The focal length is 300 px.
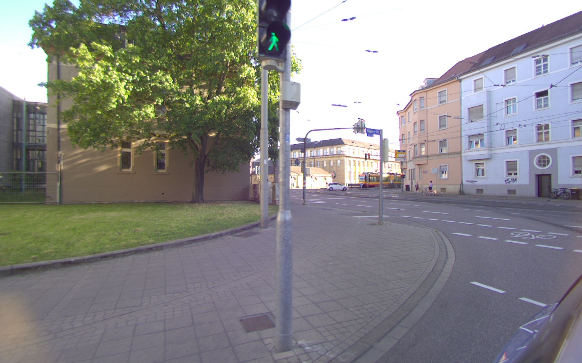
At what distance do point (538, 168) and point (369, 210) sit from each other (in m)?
26.5

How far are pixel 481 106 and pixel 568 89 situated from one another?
828 centimetres

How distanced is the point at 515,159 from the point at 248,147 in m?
31.8

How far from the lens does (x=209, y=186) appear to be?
23.2m

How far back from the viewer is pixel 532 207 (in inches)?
681

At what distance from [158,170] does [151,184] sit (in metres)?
1.11

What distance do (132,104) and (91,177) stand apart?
893 centimetres

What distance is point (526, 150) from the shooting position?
3214cm

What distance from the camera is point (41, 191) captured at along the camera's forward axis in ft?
76.8

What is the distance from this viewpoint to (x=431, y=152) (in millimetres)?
43504

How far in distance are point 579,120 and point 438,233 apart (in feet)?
101

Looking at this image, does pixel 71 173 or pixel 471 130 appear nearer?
pixel 71 173

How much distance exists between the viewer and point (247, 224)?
9.87 m

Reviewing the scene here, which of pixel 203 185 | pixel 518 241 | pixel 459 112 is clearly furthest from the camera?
pixel 459 112

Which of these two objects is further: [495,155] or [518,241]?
[495,155]

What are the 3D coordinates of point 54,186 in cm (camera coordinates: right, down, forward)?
(-1506, 52, 1946)

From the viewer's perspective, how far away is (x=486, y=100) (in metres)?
35.5

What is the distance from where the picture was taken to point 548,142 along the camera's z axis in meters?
30.3

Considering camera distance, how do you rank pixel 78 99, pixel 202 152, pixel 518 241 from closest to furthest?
1. pixel 518 241
2. pixel 78 99
3. pixel 202 152

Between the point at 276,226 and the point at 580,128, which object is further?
the point at 580,128

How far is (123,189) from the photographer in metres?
21.0

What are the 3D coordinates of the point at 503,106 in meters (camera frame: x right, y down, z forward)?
(24.71, -7.82, 34.34)

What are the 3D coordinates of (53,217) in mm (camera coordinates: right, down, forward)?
(-8718, 1416, 11242)
